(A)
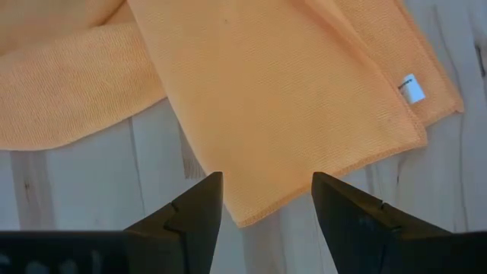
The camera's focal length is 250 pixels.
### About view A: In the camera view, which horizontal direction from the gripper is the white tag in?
right

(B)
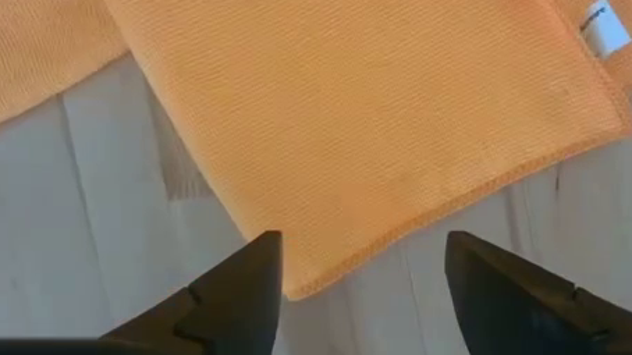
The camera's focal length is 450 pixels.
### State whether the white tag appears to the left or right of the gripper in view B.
right

